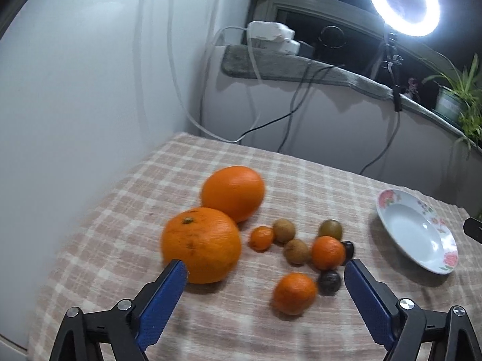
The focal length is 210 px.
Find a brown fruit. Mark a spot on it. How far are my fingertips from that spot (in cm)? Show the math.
Where the fingertips would meet: at (265, 257), depth ≈ 13.1 cm
Brown fruit: at (295, 251), depth ≈ 20.9 cm
Forward = object depth - fingertip depth = 20.9 - 13.1 = 7.8 cm
Right of the fingertips ≈ 3.0 cm
Down from the fingertips ≈ 1.4 cm
Total distance = sqrt(forward^2 + right^2 + down^2) = sqrt(7.8^2 + 3.0^2 + 1.4^2) = 8.5 cm
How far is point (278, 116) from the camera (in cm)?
50.3
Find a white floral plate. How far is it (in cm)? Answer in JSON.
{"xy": [412, 223], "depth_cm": 30.0}
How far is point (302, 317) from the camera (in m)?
0.169
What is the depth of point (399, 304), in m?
0.065
